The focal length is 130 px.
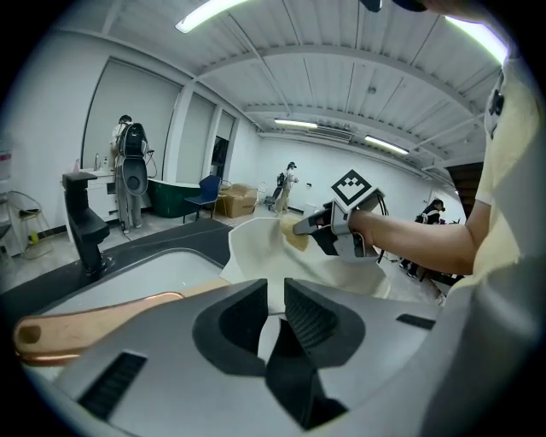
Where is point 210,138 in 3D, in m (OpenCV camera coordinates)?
(-1.659, -1.998, 2.796)

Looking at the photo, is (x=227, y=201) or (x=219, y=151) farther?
(x=219, y=151)

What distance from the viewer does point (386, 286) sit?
0.160 meters

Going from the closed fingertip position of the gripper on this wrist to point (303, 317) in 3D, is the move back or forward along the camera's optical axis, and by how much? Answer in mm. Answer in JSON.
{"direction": "back", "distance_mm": 32}

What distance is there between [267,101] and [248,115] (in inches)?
35.28

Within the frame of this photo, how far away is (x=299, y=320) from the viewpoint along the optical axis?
0.264 ft

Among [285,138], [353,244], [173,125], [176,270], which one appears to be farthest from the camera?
[285,138]

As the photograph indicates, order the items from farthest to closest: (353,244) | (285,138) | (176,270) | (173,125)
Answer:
(285,138), (173,125), (176,270), (353,244)

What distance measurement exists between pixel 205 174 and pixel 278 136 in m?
2.822

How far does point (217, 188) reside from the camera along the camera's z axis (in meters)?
2.017

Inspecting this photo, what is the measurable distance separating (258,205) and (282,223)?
3907mm

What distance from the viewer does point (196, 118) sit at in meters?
2.300

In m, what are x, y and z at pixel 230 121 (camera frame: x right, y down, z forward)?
(-1.361, -2.919, 3.309)

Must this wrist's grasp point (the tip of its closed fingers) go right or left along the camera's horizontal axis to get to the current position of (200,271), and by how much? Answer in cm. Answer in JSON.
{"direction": "left", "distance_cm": 18.2}

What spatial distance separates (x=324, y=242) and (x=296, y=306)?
20.4 cm

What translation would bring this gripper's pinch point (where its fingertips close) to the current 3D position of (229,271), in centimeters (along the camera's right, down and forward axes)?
(-6.3, 1.4, 3.6)

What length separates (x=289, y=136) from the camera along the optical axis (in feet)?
12.918

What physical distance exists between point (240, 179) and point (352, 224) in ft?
14.798

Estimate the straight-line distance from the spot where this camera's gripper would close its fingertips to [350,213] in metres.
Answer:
0.154

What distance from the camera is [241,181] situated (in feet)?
14.371

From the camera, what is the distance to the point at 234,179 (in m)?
4.036

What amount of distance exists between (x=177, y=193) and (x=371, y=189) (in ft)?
8.163

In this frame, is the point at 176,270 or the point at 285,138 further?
the point at 285,138

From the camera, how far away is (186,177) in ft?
8.750

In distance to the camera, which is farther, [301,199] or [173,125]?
[301,199]

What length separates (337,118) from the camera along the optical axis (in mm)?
2387

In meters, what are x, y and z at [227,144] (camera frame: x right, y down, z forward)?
(-1.506, -2.271, 3.613)
